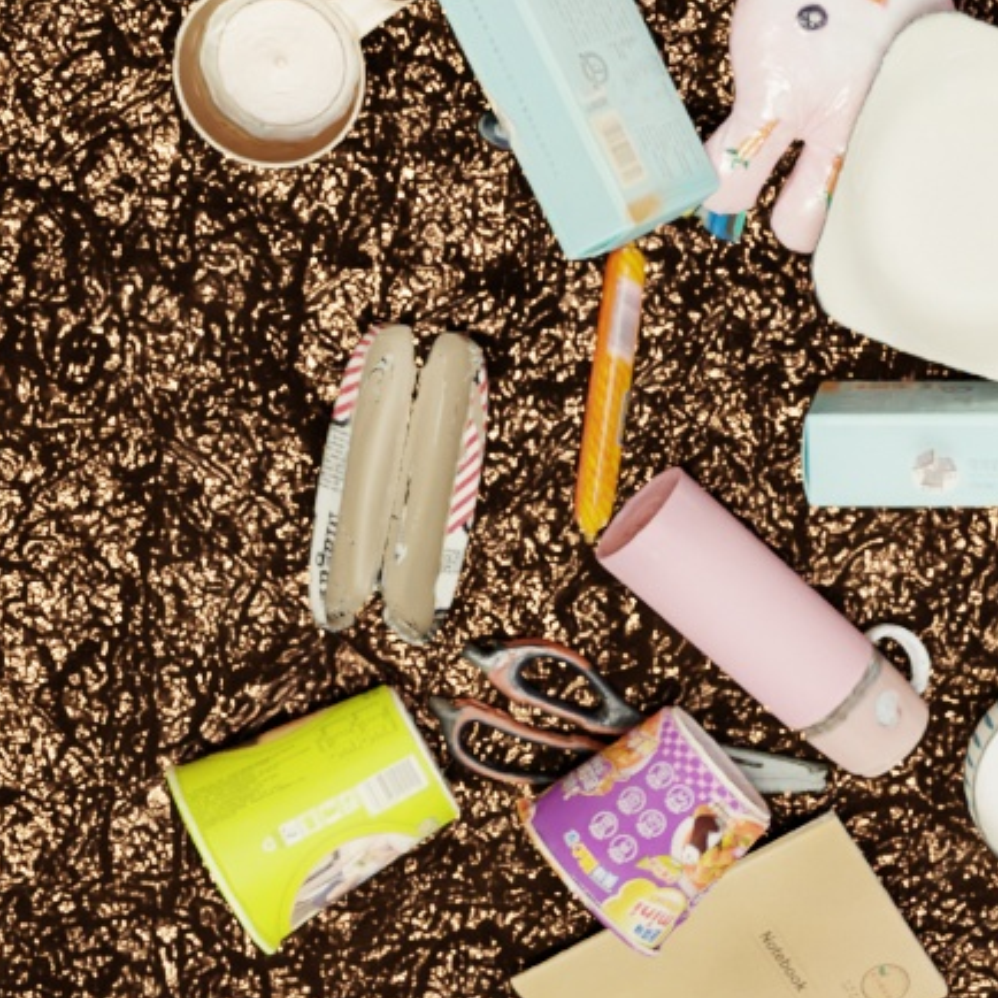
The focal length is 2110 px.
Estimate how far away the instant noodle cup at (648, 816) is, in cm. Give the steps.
Opposite edges: (572, 891), (723, 748)
Actual size ≈ 11.1 cm
Size in the image = √((723 - 572)² + (891 - 748)²) = 208 px
Distance from the camera = focal length · actual size / size in the image = 2110 · 11.1 / 208 = 112.6 cm
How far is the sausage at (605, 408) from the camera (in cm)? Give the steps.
Opposite edges: (630, 246), (588, 538)
Actual size ≈ 15.4 cm
Size in the image = √((630 - 588)² + (538 - 246)²) = 295 px
Distance from the camera = focal length · actual size / size in the image = 2110 · 15.4 / 295 = 110.1 cm
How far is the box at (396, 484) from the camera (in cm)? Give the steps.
Opposite edges: (450, 331), (404, 641)
Actual size ≈ 15.9 cm
Size in the image = √((450 - 404)² + (641 - 331)²) = 313 px
Distance from the camera = focal length · actual size / size in the image = 2110 · 15.9 / 313 = 107.2 cm
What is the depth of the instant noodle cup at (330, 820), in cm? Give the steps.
Opposite edges: (207, 870), (429, 748)
Actual size ≈ 13.3 cm
Size in the image = √((429 - 207)² + (870 - 748)²) = 253 px
Distance from the camera = focal length · actual size / size in the image = 2110 · 13.3 / 253 = 110.9 cm
